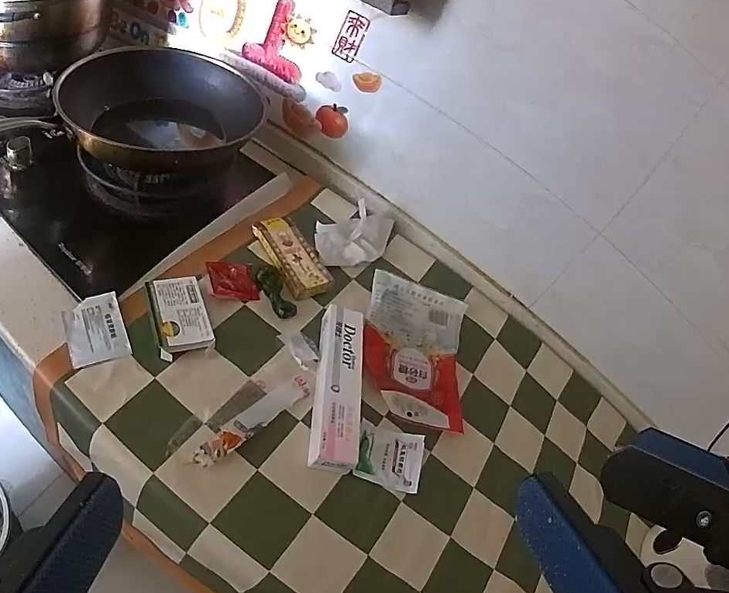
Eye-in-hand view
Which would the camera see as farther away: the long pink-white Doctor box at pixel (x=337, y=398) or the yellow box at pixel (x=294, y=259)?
the yellow box
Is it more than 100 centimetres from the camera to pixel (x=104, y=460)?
no
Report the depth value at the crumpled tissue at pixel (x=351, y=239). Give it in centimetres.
72.2 centimetres
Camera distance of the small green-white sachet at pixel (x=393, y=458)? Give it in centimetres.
54.8 centimetres
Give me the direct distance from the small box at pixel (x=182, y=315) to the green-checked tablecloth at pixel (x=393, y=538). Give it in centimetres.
35.8 centimetres
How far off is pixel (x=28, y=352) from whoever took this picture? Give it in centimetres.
43.8 centimetres
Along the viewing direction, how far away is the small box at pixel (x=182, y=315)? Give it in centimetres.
53.3 centimetres
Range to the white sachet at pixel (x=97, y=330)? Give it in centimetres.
48.8 centimetres
